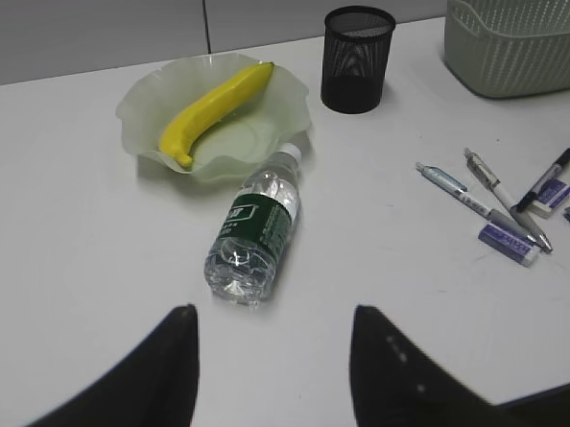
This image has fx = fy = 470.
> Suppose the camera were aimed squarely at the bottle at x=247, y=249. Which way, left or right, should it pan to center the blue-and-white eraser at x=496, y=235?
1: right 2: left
1
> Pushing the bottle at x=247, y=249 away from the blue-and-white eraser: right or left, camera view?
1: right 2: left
2
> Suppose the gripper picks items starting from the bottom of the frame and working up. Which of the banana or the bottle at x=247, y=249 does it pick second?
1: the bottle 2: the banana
2
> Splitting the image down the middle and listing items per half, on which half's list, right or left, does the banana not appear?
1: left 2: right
2
